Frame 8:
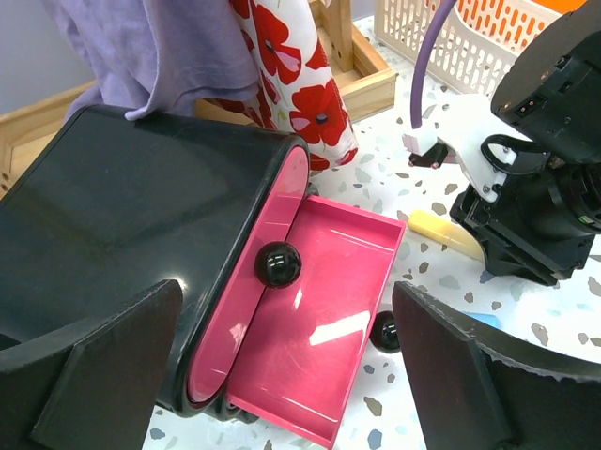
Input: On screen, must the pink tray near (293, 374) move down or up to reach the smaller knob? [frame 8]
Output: Up.
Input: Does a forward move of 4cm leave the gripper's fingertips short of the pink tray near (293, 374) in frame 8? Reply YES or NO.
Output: NO.
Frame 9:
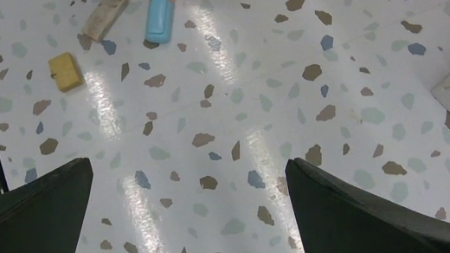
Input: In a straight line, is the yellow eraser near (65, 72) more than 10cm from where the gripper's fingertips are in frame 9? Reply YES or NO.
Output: YES.
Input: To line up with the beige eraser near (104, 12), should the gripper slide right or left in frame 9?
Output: Left.
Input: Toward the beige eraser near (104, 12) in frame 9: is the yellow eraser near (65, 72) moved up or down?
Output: Up.
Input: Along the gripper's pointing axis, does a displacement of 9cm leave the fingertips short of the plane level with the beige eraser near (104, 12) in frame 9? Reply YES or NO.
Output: YES.
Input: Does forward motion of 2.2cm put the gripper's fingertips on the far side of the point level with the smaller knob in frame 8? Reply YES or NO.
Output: NO.
